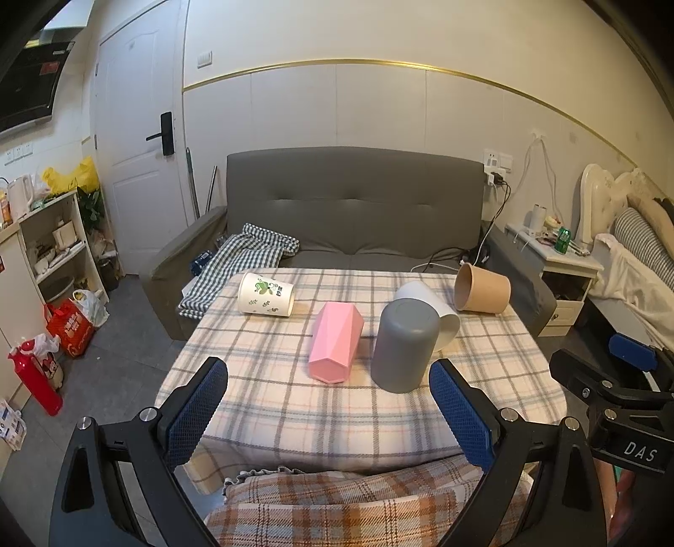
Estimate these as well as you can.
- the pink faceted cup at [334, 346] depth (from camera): 11.7 inches.
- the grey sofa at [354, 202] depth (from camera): 40.6 inches.
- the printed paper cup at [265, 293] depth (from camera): 15.5 inches.
